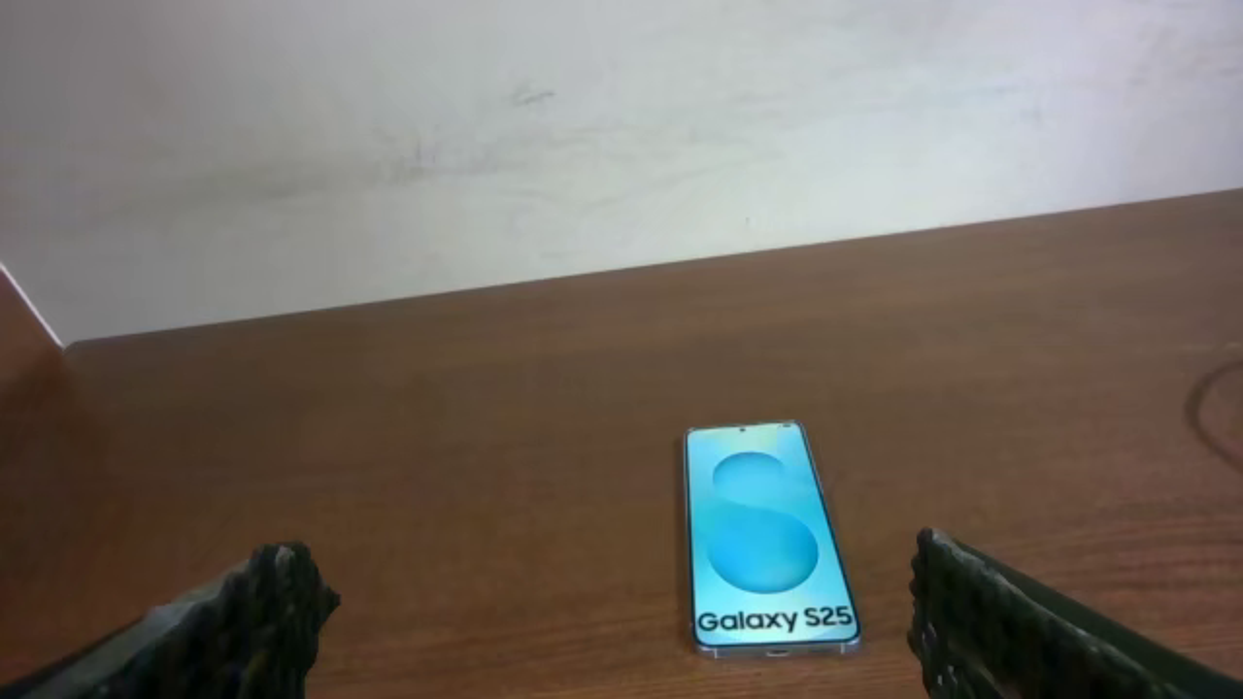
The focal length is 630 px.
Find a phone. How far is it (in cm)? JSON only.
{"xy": [773, 610], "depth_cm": 27.0}
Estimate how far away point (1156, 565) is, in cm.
27.4
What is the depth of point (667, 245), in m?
0.618
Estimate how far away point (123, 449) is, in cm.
45.4
